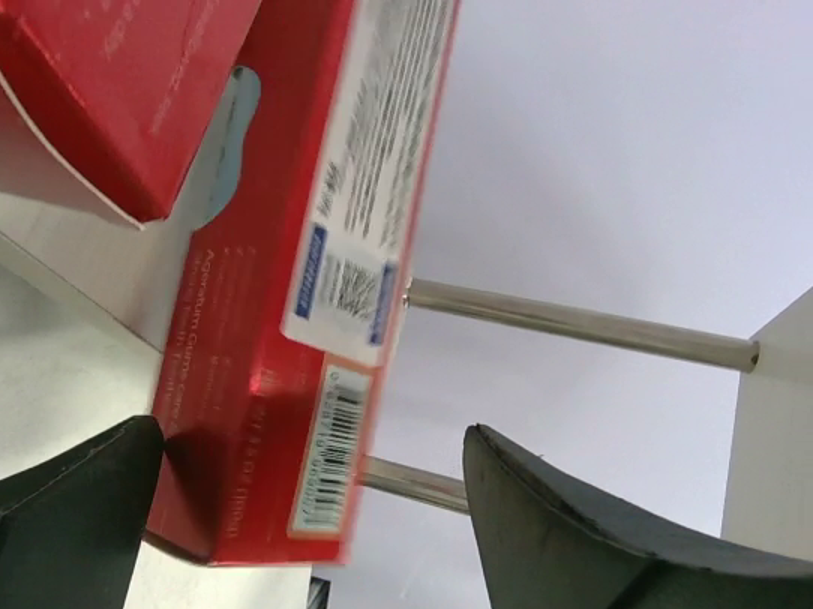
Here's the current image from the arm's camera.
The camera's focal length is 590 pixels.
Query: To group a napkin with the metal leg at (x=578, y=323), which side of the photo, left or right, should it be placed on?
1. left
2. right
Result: 2. right
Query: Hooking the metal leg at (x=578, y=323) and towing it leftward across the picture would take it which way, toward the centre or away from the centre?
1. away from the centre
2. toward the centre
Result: 2. toward the centre
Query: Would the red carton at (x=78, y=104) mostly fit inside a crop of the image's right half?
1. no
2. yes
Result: 1. no
